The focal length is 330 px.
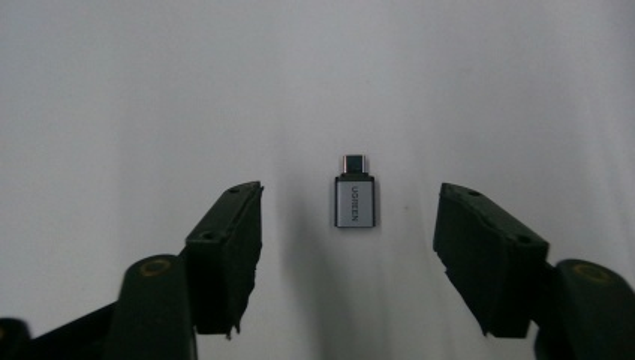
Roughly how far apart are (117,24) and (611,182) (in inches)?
8.24

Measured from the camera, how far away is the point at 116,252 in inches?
5.10

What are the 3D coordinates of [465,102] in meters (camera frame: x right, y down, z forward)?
(0.057, -0.030, 0.125)

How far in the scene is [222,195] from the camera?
84mm

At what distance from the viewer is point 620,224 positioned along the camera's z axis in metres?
0.114

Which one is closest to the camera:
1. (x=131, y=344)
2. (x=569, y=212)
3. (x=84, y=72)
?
(x=131, y=344)

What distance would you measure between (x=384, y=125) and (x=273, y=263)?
68mm

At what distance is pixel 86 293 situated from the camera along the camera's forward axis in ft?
0.421

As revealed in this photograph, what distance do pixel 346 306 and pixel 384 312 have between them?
0.044ft

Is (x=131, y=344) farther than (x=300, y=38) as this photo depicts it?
No

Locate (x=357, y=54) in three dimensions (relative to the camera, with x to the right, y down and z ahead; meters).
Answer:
(0.016, -0.051, 0.132)

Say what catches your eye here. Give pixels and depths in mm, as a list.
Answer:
- small grey adapter (355, 197): 119 mm

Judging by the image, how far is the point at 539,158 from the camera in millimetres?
120

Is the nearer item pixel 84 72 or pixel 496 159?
pixel 496 159

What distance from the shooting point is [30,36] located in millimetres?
147

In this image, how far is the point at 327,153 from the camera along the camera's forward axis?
127 millimetres

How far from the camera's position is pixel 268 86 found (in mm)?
133

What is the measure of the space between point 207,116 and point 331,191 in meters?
0.060
